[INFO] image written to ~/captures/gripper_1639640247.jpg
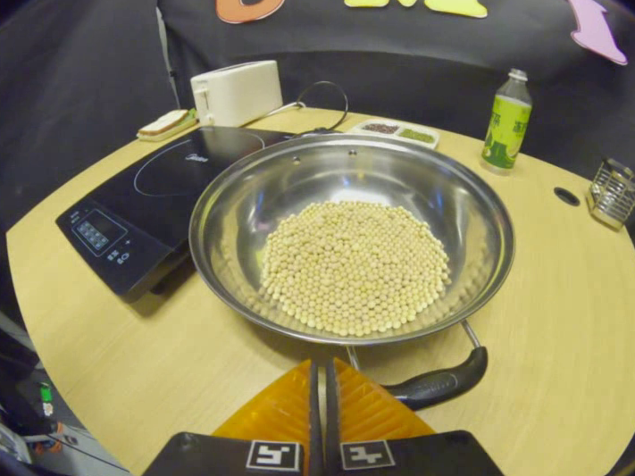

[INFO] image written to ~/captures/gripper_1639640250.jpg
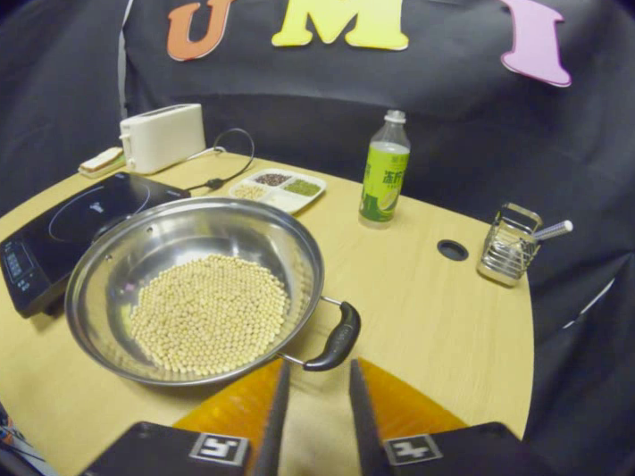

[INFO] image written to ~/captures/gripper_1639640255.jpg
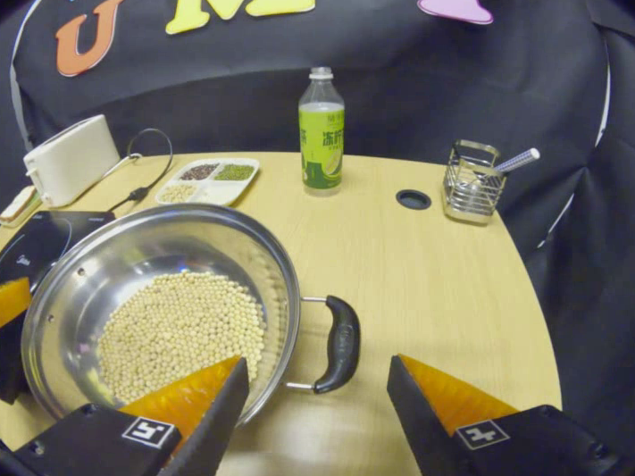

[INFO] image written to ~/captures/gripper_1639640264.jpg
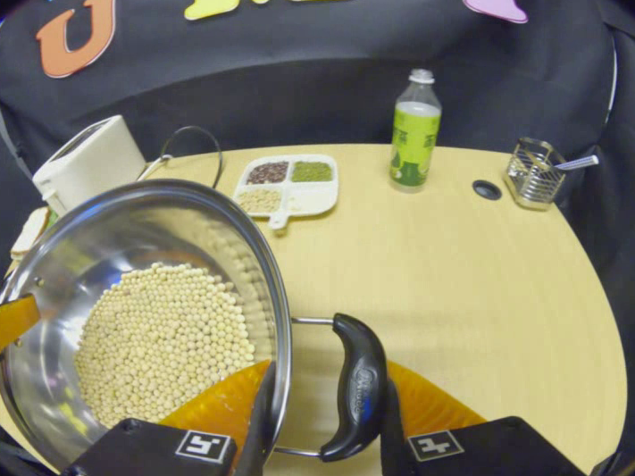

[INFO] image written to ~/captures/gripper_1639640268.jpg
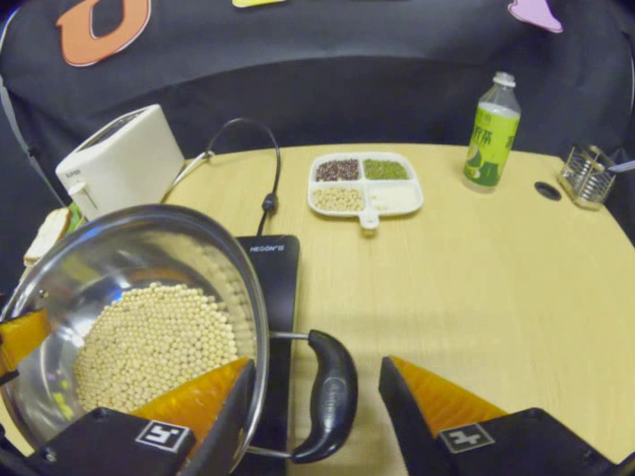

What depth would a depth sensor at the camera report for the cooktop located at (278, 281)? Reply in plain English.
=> Roughly 241 mm.
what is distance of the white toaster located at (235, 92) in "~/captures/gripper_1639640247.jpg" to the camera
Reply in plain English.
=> The white toaster located at (235, 92) in "~/captures/gripper_1639640247.jpg" sits about 514 mm away.
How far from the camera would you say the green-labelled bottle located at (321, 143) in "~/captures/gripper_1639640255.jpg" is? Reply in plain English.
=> 374 mm.
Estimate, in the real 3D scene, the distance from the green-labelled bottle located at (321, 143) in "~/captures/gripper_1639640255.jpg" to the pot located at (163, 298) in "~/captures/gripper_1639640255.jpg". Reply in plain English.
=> They're about 299 mm apart.
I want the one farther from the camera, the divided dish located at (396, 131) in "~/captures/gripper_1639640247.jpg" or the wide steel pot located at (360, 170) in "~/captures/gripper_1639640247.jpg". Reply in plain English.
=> The divided dish lies farther out.
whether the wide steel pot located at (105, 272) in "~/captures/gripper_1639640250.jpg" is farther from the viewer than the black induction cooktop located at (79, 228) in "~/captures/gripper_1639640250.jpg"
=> No
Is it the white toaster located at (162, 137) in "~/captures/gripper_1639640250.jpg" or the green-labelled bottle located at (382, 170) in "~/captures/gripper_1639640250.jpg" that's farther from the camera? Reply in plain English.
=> the white toaster
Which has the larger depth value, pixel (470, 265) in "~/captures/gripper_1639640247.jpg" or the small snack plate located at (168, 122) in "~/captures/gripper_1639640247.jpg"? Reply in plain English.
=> The small snack plate located at (168, 122) in "~/captures/gripper_1639640247.jpg" is further away.
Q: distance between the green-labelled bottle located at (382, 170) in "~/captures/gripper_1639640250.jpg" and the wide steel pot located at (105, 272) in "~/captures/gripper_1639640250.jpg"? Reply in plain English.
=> ~407 mm
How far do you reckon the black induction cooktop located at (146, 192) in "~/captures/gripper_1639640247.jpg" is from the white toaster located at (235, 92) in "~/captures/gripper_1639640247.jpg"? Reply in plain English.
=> About 353 mm, straight-line.
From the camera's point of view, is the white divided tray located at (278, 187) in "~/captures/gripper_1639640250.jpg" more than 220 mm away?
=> Yes
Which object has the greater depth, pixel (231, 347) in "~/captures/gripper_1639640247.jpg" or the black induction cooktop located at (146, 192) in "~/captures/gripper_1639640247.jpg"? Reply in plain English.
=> The black induction cooktop located at (146, 192) in "~/captures/gripper_1639640247.jpg" is farther.
